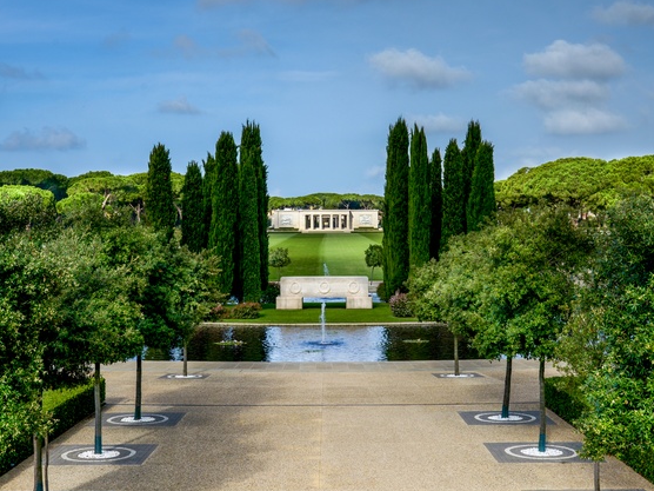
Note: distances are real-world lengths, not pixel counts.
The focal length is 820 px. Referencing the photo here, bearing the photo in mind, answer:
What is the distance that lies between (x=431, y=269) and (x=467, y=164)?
32.7m

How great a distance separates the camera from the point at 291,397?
93.2 feet

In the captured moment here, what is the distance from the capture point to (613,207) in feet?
42.9

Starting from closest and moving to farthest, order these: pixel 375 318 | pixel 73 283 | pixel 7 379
pixel 7 379
pixel 73 283
pixel 375 318

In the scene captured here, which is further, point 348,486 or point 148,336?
point 148,336

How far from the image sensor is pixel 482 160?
2429 inches

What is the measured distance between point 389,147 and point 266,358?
29288mm

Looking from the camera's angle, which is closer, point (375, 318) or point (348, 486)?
point (348, 486)

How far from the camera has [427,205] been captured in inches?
2435

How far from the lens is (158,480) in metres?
18.4

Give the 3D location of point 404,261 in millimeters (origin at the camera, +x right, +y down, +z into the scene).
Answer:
(5951, 1287, 63264)

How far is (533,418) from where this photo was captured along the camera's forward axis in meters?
25.0

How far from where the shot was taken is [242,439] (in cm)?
2221

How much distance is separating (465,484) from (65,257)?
32.1 feet

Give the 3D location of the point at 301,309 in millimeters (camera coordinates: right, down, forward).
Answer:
(-1884, 4739, 60822)

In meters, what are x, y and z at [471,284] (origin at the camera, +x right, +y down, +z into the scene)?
(3.98, 1.08, 22.61)

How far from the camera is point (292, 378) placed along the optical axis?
32.4 m

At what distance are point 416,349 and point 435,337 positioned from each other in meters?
4.71

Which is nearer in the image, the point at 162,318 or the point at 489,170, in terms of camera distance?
the point at 162,318

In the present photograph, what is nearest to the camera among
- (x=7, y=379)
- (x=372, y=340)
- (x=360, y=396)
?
(x=7, y=379)

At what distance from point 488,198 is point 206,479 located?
46.9 m

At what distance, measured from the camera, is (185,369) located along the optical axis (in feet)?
106

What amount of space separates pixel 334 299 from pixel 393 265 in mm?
5590
